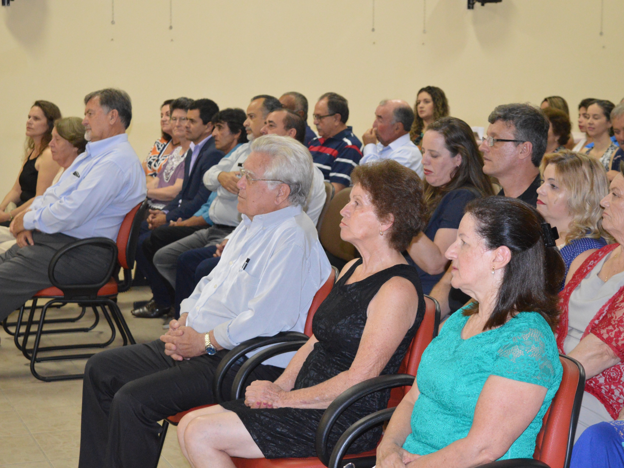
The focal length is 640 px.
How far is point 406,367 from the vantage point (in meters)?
2.05

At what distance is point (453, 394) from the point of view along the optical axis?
1.45 m

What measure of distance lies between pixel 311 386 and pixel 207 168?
3.21 metres

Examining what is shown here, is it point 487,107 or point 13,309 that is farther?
point 487,107

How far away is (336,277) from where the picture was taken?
2.45 metres

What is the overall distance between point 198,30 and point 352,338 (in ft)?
19.6

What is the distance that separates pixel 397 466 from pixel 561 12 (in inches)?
303

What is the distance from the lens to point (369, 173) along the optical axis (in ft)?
6.70

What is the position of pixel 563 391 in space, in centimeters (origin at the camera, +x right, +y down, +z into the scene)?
(58, 36, 147)

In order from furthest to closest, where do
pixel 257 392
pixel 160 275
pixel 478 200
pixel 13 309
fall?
1. pixel 160 275
2. pixel 13 309
3. pixel 257 392
4. pixel 478 200

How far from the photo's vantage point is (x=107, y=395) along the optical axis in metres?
2.41

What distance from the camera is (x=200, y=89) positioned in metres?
7.20

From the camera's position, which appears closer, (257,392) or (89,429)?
(257,392)

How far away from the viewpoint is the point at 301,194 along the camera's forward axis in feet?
8.48

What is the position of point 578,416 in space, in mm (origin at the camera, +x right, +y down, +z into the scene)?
(612, 419, 1470)

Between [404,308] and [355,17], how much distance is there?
6255 mm

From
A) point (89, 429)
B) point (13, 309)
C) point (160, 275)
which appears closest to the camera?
point (89, 429)

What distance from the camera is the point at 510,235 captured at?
1467mm

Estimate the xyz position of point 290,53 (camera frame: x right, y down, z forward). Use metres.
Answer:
(-0.25, -2.07, 7.38)

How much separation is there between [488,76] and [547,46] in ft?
2.76

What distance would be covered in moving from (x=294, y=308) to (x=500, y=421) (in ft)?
3.64

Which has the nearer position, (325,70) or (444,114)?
(444,114)

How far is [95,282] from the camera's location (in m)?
3.68
